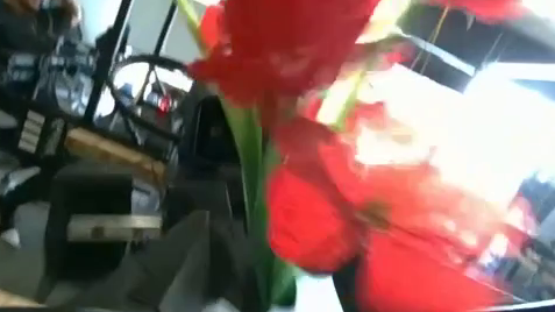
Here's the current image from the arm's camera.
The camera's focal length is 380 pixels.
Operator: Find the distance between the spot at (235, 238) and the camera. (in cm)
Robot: about 16.2 cm
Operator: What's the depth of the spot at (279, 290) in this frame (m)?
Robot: about 0.131 m
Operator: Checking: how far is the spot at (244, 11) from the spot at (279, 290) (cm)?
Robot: about 9.2 cm
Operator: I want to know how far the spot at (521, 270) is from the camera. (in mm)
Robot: about 3255 mm
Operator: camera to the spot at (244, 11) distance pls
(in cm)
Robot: about 8.4 cm
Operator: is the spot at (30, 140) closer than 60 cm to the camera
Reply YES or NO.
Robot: NO
